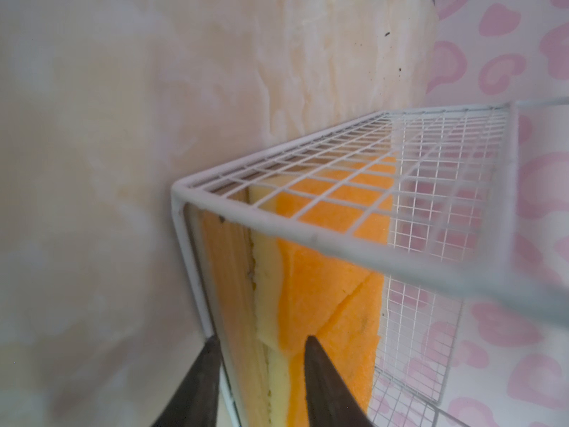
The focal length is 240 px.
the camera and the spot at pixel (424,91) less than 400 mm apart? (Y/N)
Y
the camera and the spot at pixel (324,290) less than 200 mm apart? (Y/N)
Y
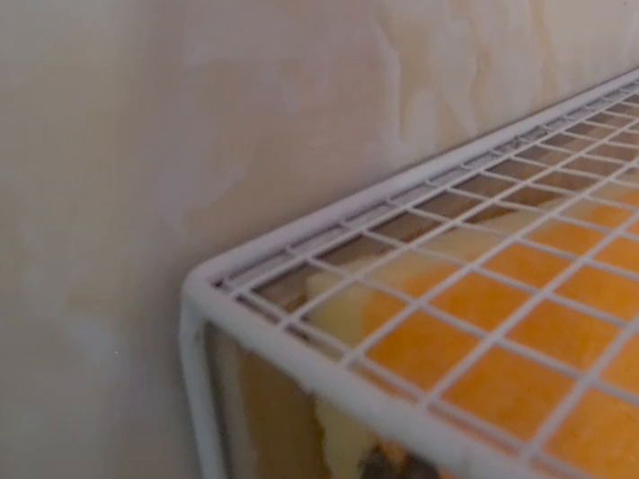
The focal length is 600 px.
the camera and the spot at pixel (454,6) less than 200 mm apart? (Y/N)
Y
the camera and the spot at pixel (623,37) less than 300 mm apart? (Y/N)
Y
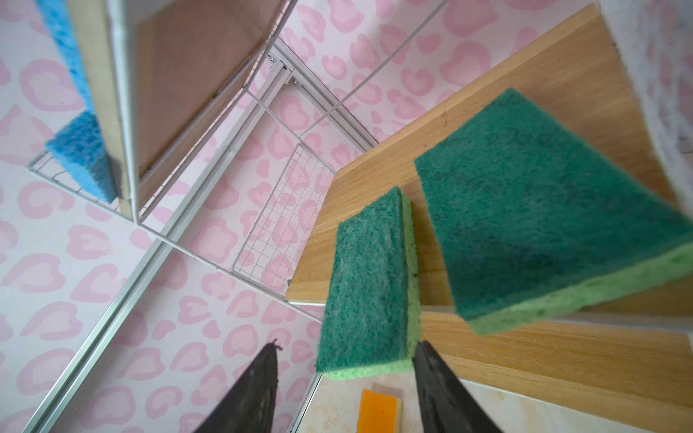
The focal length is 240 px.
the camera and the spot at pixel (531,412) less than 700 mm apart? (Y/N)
Y
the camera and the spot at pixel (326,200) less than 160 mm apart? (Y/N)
N
